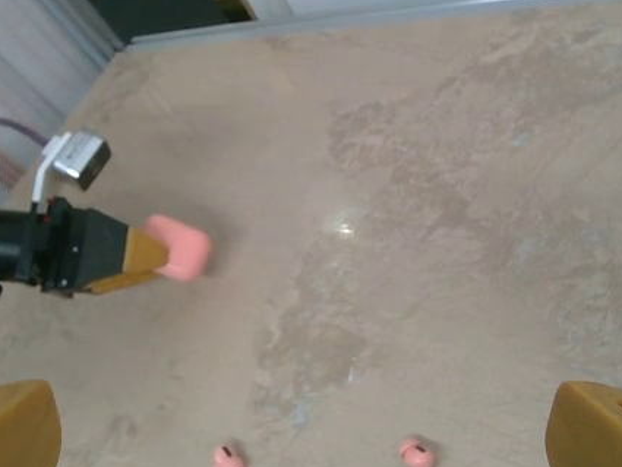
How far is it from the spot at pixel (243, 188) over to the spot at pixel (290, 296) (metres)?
I'd say 0.140 m.
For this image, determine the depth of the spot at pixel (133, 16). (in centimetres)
I'd say 302.9 cm.
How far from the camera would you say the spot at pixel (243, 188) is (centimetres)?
About 54.3 cm.
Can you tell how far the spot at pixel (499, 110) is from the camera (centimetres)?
Somewhere near 46.0 cm.
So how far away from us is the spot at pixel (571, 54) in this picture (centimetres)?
46.0 cm or so.
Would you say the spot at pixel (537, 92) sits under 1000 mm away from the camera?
yes
